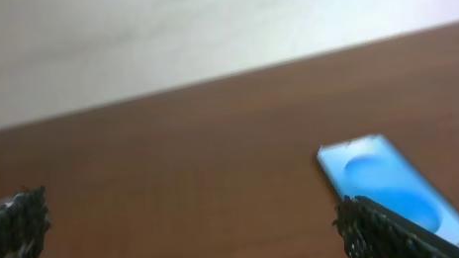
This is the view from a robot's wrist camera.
the phone seen at (369,170) forward separation from the jaw tips along the approach axis	186 millimetres
required lateral move for the phone seen at (369,170)	right
